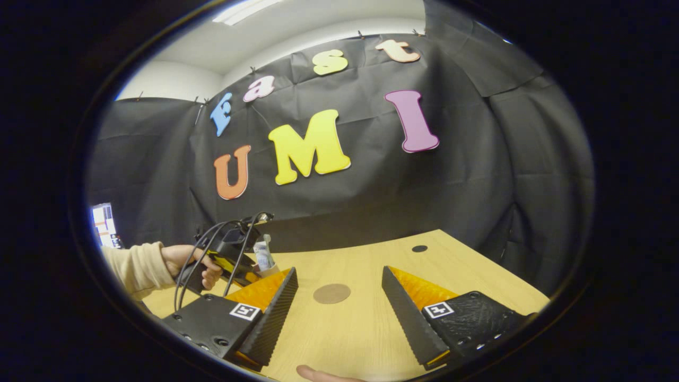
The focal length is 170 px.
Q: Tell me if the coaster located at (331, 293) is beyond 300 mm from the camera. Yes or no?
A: yes
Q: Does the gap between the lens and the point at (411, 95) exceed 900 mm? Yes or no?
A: no
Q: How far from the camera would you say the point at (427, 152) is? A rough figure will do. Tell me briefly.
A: From the lens, the point at (427, 152) is about 568 mm away.
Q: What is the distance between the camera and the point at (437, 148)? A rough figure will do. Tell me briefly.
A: In this image, the depth of the point at (437, 148) is roughly 556 mm.
